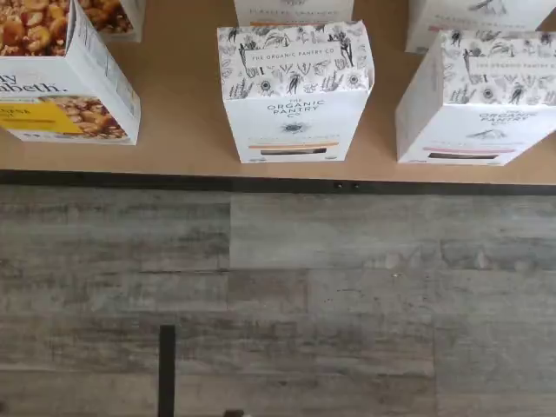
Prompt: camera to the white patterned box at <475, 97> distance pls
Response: 42.3 centimetres

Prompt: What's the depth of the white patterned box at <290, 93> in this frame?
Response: 42.2 centimetres

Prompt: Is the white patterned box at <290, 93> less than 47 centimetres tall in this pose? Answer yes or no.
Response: yes

